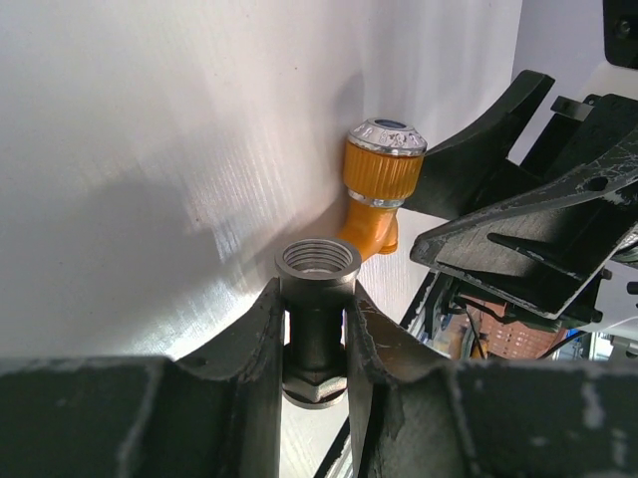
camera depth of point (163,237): 0.117 m
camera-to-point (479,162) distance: 0.232 m
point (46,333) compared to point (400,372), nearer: point (400,372)
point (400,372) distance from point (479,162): 0.198 m
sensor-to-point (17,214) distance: 0.083 m
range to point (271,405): 0.090 m
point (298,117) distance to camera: 0.158 m
